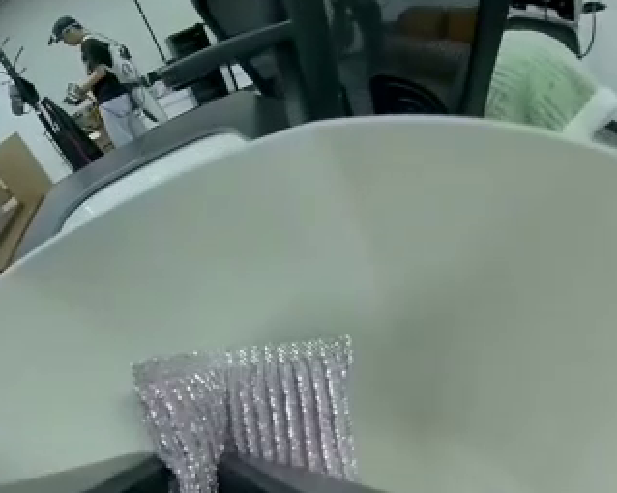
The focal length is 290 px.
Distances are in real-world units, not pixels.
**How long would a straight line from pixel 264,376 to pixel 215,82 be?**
3.992 m

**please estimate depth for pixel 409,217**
0.096 m

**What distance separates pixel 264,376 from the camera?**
0.105 m

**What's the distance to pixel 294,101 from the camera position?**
0.276 m

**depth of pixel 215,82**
3.355 m

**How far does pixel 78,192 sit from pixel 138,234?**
0.488 m

